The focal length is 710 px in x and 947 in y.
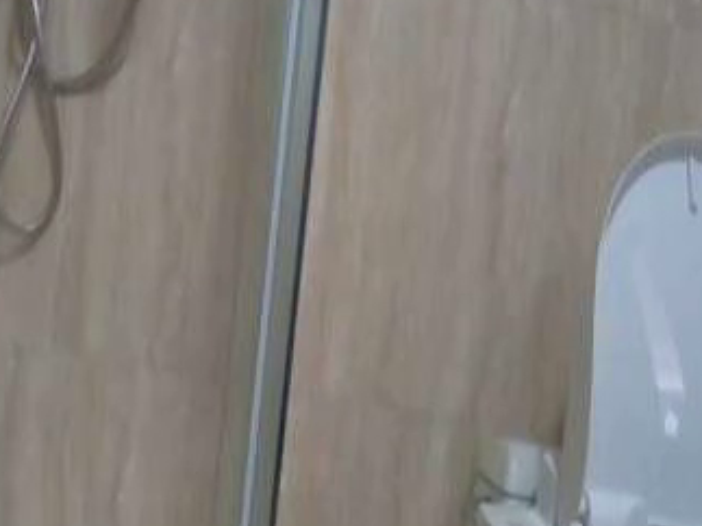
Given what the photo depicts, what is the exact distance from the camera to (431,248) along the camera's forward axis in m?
1.31

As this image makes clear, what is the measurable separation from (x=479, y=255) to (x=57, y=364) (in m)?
0.77

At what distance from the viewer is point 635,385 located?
3.506 feet

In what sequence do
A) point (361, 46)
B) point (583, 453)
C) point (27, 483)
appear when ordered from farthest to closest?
point (361, 46), point (27, 483), point (583, 453)

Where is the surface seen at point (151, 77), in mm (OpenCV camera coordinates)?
(-346, -240, 1218)

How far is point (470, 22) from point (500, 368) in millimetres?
469

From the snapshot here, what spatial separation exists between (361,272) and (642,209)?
44.6 cm

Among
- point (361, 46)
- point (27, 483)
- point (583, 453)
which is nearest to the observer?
point (583, 453)

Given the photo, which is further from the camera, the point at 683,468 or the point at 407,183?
the point at 407,183

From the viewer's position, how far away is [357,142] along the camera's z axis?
1.29m

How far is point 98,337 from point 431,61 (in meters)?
0.69

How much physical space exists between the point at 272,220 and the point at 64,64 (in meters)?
0.56

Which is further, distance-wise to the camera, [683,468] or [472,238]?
[472,238]

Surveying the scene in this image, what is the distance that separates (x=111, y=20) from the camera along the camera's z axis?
120.8 cm

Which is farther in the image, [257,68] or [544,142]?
[544,142]

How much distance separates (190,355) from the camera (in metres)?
1.21

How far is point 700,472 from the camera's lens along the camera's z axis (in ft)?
3.54

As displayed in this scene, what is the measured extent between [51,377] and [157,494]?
0.790ft

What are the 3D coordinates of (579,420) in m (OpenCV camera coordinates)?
(0.314, 0.167, 1.021)

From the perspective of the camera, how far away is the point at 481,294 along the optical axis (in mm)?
1329

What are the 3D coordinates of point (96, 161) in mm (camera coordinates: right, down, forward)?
(-438, -131, 1194)

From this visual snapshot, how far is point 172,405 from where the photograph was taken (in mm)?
1204

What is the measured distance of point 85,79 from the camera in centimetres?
119.5
